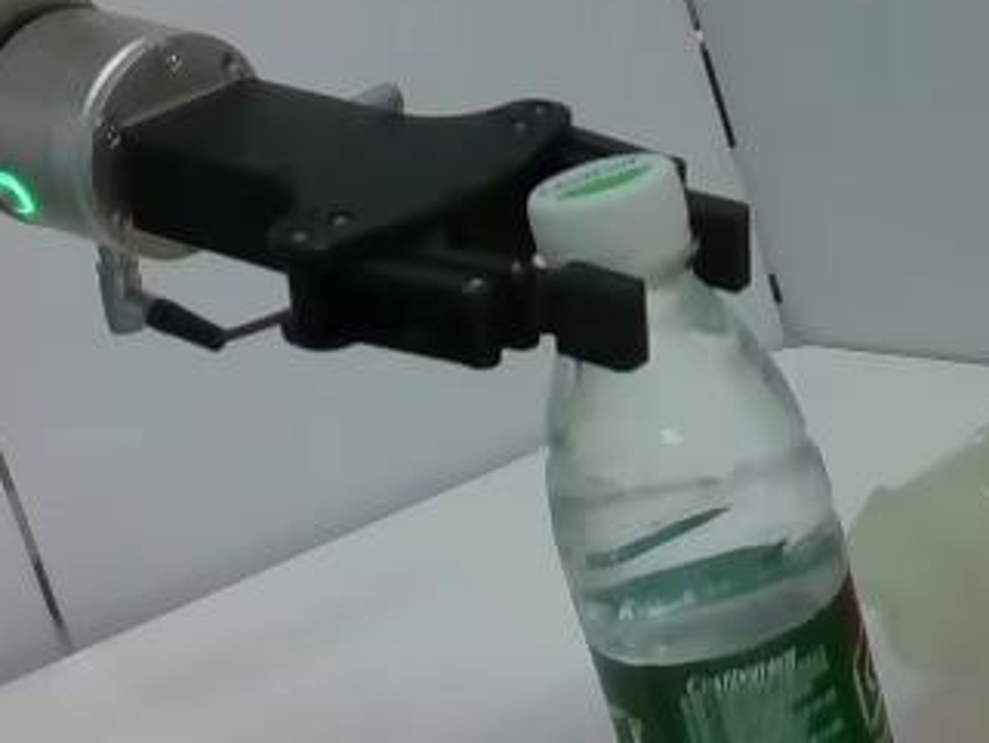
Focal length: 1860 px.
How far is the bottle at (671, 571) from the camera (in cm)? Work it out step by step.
Real size ≈ 6.1 cm
Endpoints: (574, 598), (839, 526)
Apparent size = √((839 - 574)² + (598 - 526)²) = 275 px
Depth = focal length · real size / apparent size = 1860 · 6.1 / 275 = 41.3 cm
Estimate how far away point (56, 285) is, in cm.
87.1
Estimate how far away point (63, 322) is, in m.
0.873
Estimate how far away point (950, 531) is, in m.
0.564
